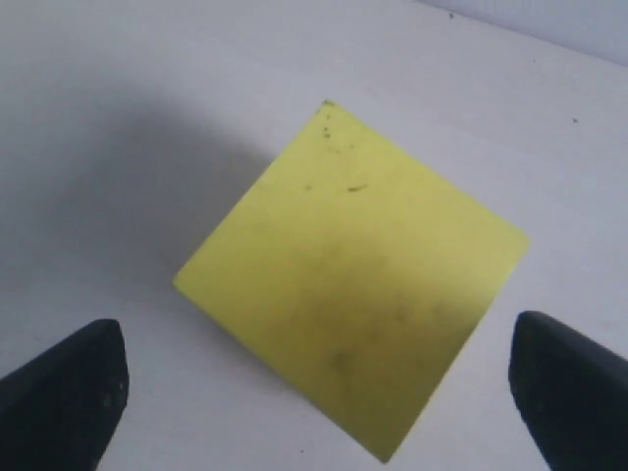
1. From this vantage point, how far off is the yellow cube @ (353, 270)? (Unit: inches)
4.2 in.
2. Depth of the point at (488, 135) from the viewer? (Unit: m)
0.184 m.
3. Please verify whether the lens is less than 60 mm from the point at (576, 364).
Nope.
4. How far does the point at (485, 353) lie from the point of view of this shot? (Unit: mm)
162 mm.
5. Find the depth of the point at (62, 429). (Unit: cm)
9.3 cm.
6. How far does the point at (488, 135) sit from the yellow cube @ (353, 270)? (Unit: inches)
4.1 in.
